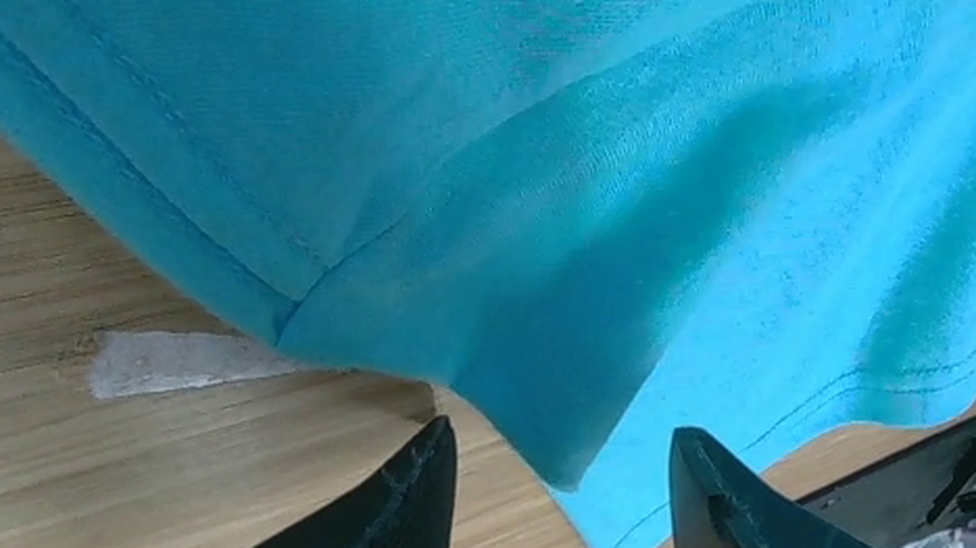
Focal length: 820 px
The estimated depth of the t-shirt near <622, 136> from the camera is 121 millimeters.
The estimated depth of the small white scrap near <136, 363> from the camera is 108 millimeters.
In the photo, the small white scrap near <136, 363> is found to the left of the gripper.
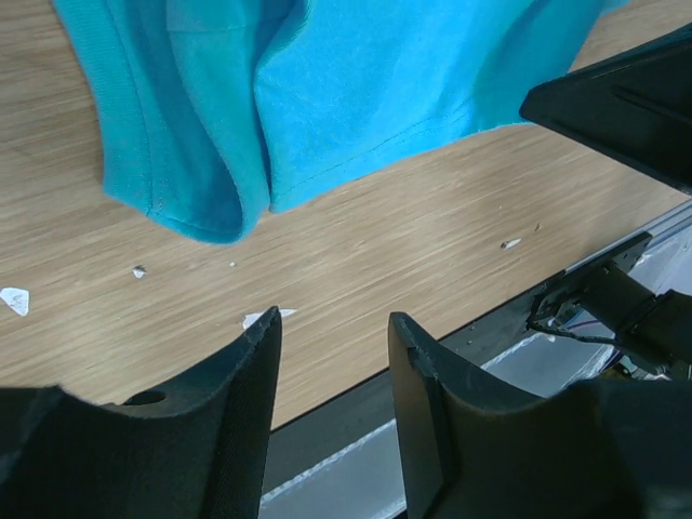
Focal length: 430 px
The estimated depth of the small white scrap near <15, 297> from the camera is 173 millimeters.
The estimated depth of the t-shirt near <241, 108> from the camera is 155 millimeters.
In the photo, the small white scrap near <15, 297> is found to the left of the gripper.
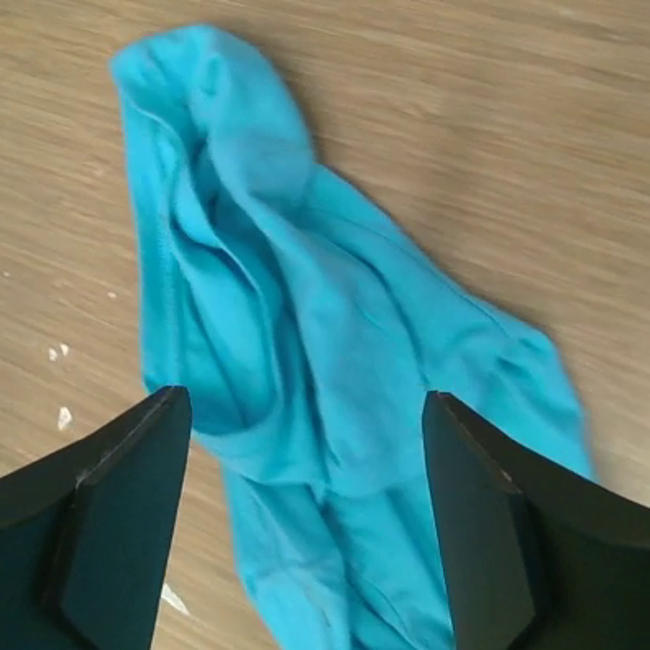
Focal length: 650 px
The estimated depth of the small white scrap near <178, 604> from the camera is 395 millimeters.
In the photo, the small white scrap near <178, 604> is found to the left of the gripper.
